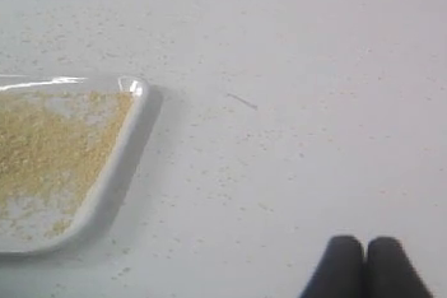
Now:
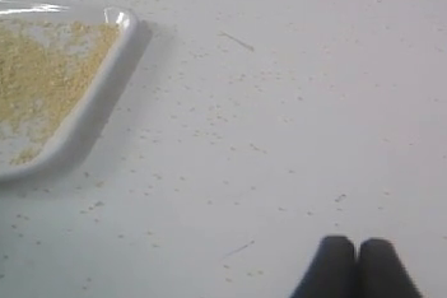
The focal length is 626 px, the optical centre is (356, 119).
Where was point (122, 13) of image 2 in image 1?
[135, 81]
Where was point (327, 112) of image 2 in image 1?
[327, 167]
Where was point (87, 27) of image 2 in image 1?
[103, 96]
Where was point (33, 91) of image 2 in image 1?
[60, 163]
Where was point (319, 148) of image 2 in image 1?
[321, 203]
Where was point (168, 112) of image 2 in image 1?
[183, 176]
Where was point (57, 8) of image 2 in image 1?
[75, 79]
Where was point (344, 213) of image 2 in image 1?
hidden
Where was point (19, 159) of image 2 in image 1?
[53, 231]
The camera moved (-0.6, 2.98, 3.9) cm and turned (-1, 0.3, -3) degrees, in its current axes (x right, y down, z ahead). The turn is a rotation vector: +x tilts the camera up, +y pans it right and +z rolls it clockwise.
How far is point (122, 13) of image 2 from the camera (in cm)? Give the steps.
Match in image 1: (135, 81)
Lens distortion: small
With the camera's turn undone = (135, 81) rotated by (1, -0.3, 3) degrees = (134, 58)
Parallax in y = 58 − 13 = 45 px
Pixels from centre = 58 − 119 = -61 px
Depth = (focal length × move down − pixels from centre × move ahead) ÷ parallax = (626 × 2.98 − (-61) × 3.9) ÷ 45 = (1865.48 − (-237.9)) ÷ 45 = 2103.38 ÷ 45 = 46.7 cm
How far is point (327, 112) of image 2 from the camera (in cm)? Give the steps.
Match in image 1: (327, 167)
Lens distortion: small
With the camera's turn undone = (327, 167) rotated by (1, -0.3, 3) degrees = (322, 154)
Parallax in y = 154 − 112 = 42 px
Pixels from centre = 154 − 119 = 35 px
Depth = (focal length × move down − pixels from centre × move ahead) ÷ parallax = (626 × 2.98 − 35 × 3.9) ÷ 42 = (1865.48 − 136.5) ÷ 42 = 1728.98 ÷ 42 = 41.2 cm
